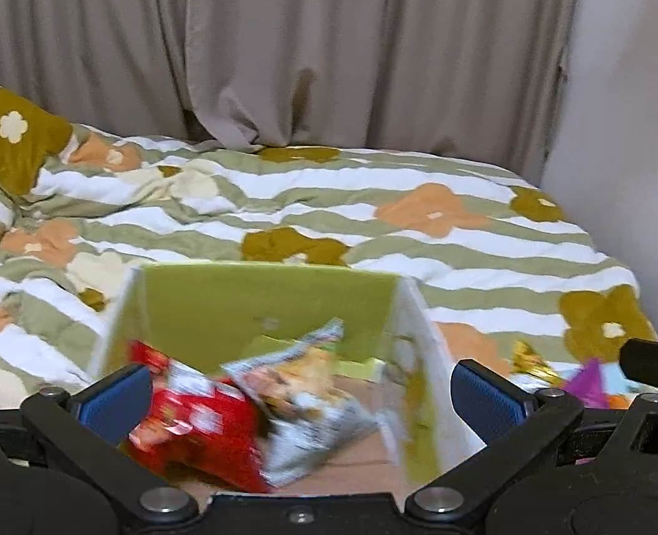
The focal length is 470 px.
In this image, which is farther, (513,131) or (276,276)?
(513,131)

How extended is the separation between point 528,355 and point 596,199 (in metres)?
1.070

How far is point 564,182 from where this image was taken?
55.57 inches

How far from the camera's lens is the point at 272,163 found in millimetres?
1194

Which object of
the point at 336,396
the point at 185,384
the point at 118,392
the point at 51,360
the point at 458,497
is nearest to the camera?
the point at 458,497

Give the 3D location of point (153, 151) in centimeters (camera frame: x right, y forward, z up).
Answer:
(-49.0, 121.4, 32.5)

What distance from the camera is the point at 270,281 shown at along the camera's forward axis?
1.327 feet

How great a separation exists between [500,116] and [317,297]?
1304 millimetres

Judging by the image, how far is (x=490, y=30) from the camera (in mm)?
1271

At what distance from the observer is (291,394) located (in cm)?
35.3

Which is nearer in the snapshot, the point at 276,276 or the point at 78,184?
the point at 276,276

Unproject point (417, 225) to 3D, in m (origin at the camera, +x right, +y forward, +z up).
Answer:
(0.202, 1.052, 0.096)

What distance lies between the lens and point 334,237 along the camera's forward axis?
0.981m

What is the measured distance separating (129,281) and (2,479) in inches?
12.39

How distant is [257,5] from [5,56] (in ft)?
2.609

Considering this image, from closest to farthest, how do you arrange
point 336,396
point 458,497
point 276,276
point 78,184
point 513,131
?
point 458,497, point 336,396, point 276,276, point 78,184, point 513,131

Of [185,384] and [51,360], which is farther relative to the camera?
[51,360]

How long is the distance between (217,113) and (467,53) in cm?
78.6

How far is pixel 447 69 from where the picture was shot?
1.346 m

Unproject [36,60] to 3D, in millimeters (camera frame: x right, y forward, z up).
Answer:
(-888, 1114, 634)

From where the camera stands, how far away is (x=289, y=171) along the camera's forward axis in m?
1.165

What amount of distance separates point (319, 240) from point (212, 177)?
1.063 feet

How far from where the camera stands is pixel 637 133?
1060 millimetres
